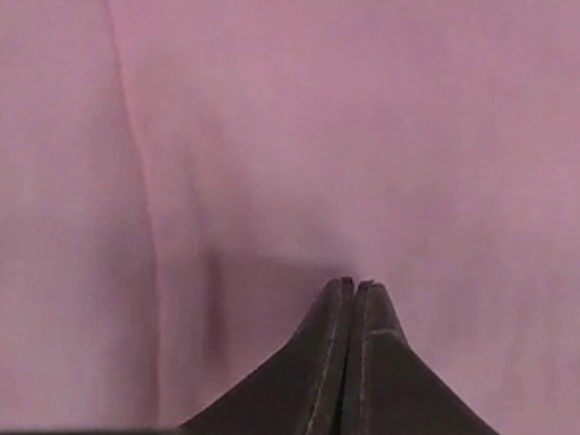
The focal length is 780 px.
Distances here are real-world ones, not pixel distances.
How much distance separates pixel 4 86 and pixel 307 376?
74 millimetres

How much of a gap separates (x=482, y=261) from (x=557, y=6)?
52 millimetres

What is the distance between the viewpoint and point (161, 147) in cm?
14.0

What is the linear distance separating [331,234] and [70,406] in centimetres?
6.0

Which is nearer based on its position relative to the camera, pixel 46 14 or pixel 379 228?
pixel 46 14

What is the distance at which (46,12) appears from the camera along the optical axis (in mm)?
130

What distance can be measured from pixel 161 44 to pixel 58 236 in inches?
1.55

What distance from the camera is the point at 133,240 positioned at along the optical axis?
146 mm

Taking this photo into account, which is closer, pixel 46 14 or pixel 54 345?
pixel 46 14

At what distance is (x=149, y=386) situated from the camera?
0.512ft

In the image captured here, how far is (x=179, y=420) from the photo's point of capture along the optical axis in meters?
0.160

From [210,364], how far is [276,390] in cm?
6.7

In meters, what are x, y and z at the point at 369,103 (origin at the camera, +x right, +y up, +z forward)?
(0.015, 0.021, 0.141)

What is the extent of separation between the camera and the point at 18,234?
0.144 m

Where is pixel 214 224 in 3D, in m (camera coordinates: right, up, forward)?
(-0.013, -0.001, 0.147)

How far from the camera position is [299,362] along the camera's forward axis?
0.103 meters

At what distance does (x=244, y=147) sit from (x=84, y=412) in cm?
6.1

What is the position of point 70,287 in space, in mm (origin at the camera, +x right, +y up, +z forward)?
(-39, -13, 148)

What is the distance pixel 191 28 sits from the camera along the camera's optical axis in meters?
0.133

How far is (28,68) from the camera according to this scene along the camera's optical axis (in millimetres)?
133
